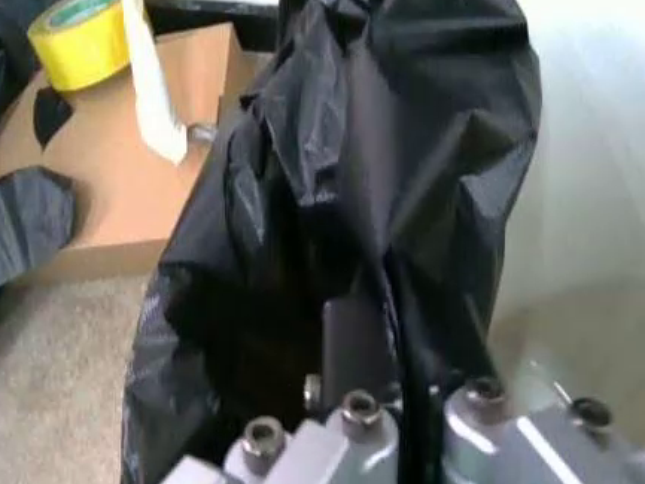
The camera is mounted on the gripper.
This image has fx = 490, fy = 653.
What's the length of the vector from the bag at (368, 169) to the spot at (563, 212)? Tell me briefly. Just about 136 mm.
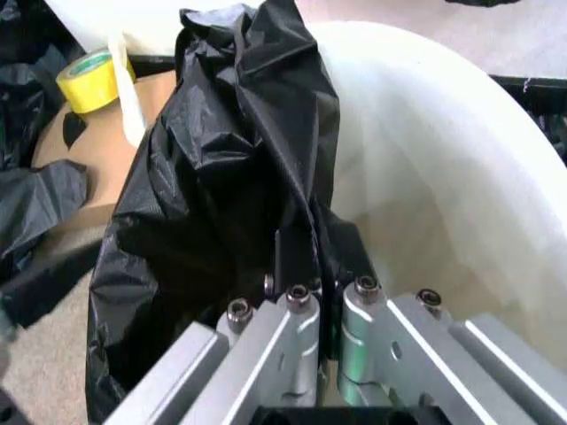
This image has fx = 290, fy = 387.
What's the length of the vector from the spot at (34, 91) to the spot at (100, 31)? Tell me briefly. Just about 142 mm.
